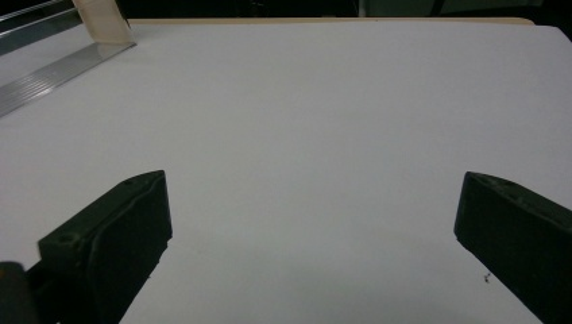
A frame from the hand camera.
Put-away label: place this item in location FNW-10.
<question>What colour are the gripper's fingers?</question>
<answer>Black or very dark green</answer>
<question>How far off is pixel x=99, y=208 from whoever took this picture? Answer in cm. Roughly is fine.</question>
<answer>Roughly 6 cm.</answer>
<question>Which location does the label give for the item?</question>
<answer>FNW-10</answer>
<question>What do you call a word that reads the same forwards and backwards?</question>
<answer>A word that reads the same in both directions is called a palindrome.</answer>
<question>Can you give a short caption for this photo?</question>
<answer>Robot gripper over an empty white tabletop</answer>
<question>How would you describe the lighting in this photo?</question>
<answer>Rather dim and soft</answer>
